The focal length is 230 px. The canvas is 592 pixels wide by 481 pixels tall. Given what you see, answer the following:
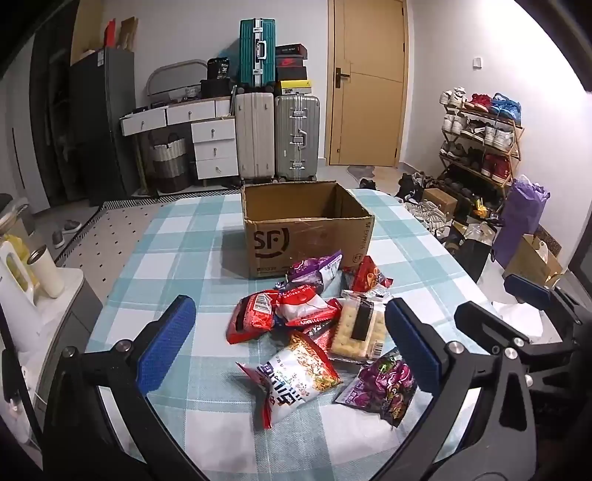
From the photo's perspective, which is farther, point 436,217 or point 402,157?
point 402,157

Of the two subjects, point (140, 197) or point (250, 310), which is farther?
point (140, 197)

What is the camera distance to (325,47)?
5.339ft

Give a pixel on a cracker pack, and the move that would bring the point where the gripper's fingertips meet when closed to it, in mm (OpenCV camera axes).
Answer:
(359, 329), offset (78, 71, 99)

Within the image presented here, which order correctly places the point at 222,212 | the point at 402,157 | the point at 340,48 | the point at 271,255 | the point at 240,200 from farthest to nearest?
1. the point at 402,157
2. the point at 340,48
3. the point at 240,200
4. the point at 222,212
5. the point at 271,255

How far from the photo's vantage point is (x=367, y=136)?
2.222 m

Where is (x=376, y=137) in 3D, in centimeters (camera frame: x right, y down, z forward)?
(96.9, -105.8, 224.6)

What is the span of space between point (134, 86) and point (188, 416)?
243.6 cm

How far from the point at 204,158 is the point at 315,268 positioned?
163.8cm

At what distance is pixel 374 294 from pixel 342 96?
2252mm

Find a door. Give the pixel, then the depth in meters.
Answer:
(370, 81), 1.871 meters

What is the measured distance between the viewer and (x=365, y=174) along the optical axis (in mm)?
2140

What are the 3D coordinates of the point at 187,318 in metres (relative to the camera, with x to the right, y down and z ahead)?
(-0.049, 0.041, 0.096)

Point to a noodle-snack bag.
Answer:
(292, 381)

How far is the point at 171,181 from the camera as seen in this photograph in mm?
1681

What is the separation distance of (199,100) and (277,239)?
5.216 ft

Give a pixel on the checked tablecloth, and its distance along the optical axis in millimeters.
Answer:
[184, 259], 407 millimeters

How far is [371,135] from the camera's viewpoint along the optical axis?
222.4 cm

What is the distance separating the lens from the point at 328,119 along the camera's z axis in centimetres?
206.9

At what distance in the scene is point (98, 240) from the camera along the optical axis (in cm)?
116.8

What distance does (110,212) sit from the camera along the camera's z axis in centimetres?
149.2
